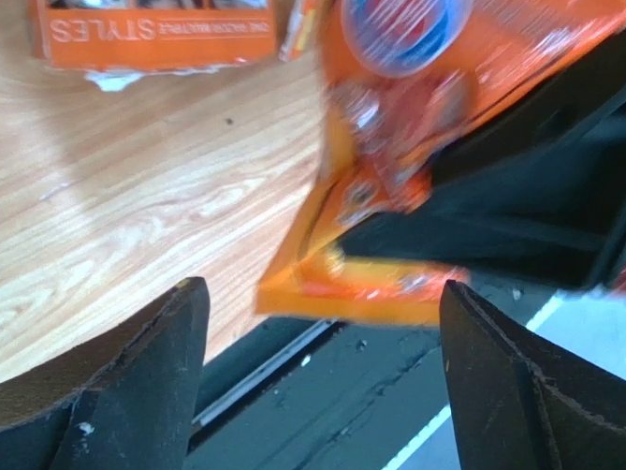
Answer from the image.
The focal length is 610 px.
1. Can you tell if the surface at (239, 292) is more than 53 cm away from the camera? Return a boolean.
false
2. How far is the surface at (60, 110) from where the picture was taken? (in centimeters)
approx. 25.0 cm
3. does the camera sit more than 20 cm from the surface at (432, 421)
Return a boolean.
true
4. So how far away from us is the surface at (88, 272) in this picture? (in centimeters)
approx. 27.3 cm
